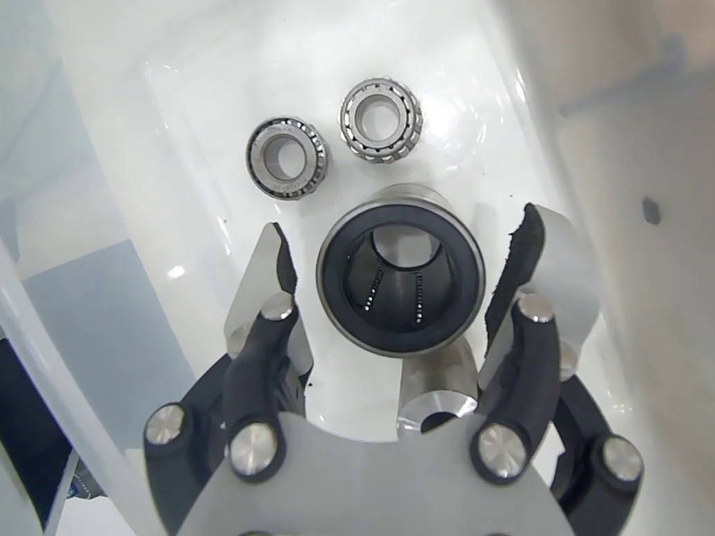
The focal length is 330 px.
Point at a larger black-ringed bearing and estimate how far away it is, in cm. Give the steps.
Pixel: (356, 230)
Endpoints: (344, 217), (458, 336)
Span in the image = sqrt((458 - 344)^2 + (336 - 217)^2) = 165 px
Real span: about 5.0 cm
Depth = focal length * real span / span in the image = 330 * 5.0 / 165 = 10.0 cm
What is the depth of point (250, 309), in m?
0.088
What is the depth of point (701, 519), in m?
0.132
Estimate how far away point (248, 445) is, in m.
0.055
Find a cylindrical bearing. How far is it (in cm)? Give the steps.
Pixel: (384, 93)
Endpoints: (380, 78), (380, 162)
Span in the image = 162 - 78 = 84 px
Real span: about 3.6 cm
Depth = focal length * real span / span in the image = 330 * 3.6 / 84 = 14.1 cm
